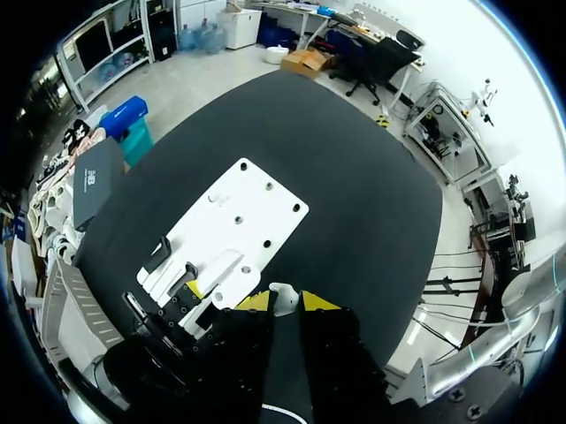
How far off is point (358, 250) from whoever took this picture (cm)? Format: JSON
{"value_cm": 33.5}
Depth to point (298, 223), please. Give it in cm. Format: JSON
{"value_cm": 32.2}
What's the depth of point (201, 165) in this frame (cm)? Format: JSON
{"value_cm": 31.7}
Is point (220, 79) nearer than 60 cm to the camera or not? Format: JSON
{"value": false}
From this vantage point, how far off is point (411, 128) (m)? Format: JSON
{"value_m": 1.643}
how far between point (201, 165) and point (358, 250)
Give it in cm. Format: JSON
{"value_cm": 34.1}
